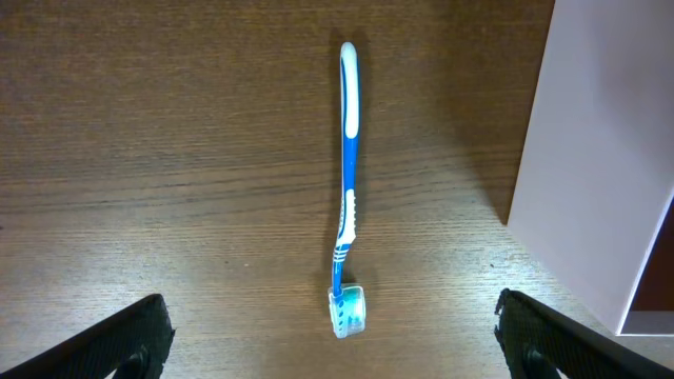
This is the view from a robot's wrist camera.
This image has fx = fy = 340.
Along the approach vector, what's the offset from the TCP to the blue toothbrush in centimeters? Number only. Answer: 10.7
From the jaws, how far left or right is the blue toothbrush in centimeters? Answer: right 0.5
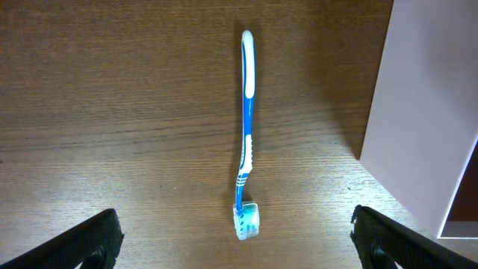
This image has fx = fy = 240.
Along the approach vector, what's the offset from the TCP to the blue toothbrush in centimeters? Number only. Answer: 10.7
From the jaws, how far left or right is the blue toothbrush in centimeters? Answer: right 0.7
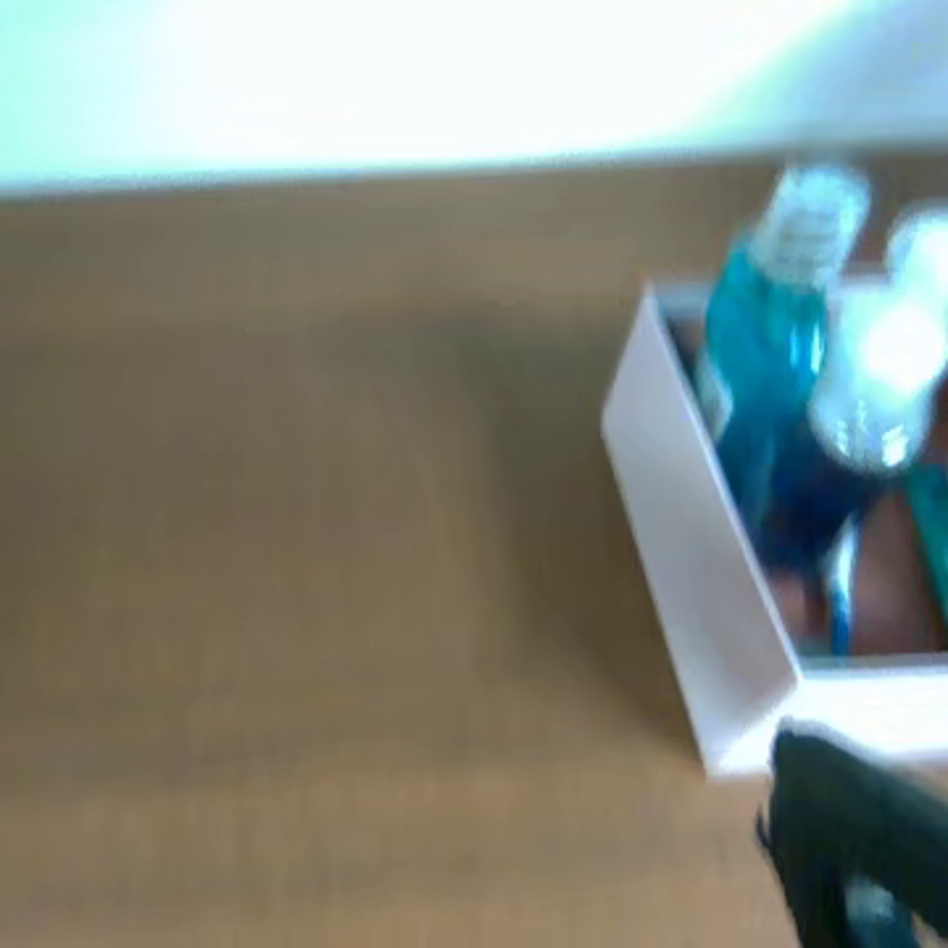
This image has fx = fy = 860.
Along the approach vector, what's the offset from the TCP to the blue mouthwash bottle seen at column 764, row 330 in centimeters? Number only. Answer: 24.6
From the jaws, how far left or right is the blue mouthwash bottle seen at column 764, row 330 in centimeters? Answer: right 15.2
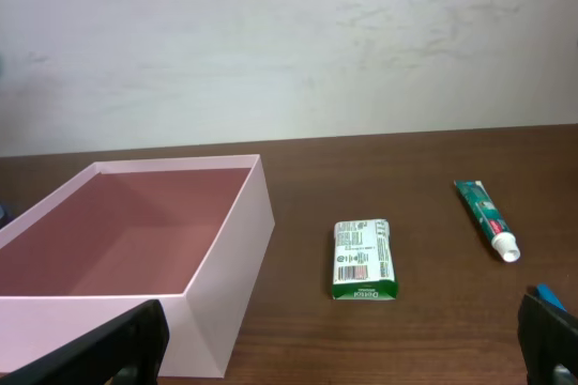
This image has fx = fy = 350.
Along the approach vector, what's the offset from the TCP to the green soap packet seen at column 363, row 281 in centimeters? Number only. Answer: 16.1
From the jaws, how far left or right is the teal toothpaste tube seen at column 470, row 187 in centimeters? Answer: right 16.4
